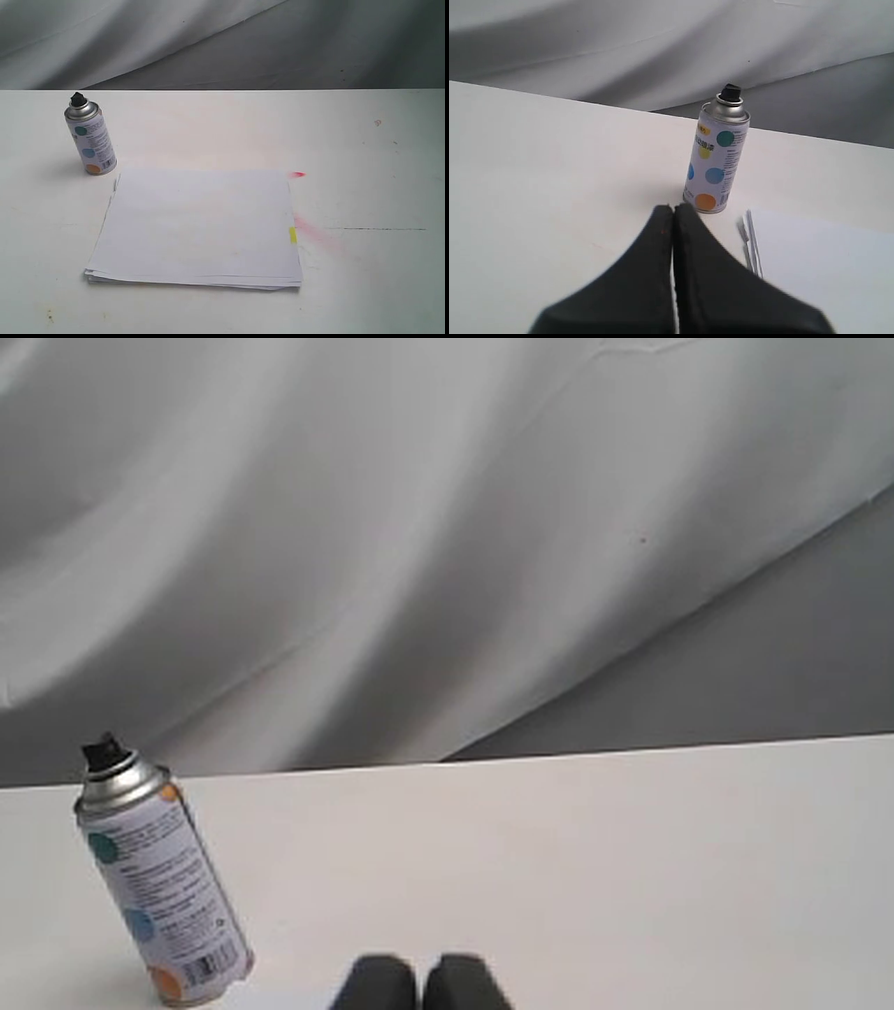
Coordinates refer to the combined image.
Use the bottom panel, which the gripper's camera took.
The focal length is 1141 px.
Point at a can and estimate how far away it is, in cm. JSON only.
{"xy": [166, 887], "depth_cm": 64.1}
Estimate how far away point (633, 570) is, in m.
0.955
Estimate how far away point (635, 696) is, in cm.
103.4
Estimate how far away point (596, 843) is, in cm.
67.6
